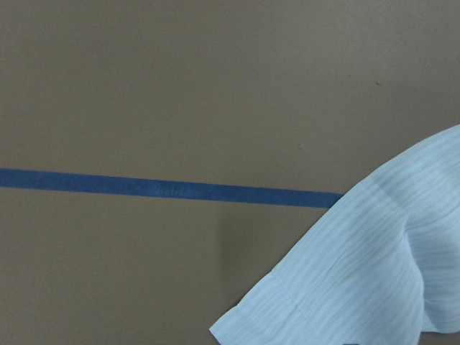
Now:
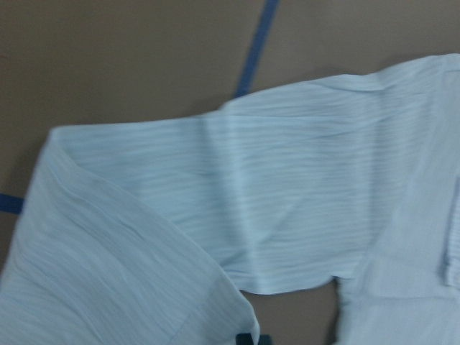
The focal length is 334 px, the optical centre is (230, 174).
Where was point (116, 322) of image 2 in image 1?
out of view
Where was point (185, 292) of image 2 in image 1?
out of view
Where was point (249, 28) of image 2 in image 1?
out of view
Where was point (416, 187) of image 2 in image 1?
out of view
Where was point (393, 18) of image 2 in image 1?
out of view
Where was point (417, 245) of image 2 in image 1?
out of view
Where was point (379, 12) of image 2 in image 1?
out of view
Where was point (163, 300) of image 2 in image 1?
out of view
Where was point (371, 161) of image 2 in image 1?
out of view
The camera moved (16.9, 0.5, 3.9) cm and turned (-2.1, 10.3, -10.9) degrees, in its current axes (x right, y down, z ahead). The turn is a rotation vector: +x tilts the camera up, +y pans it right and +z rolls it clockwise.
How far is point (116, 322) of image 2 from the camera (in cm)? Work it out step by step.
In image 1: out of view, so can't triangulate
Depth by eye ≈ 19.5 cm
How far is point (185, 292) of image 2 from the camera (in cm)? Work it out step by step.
In image 1: out of view, so can't triangulate
Depth by eye ≈ 19.6 cm
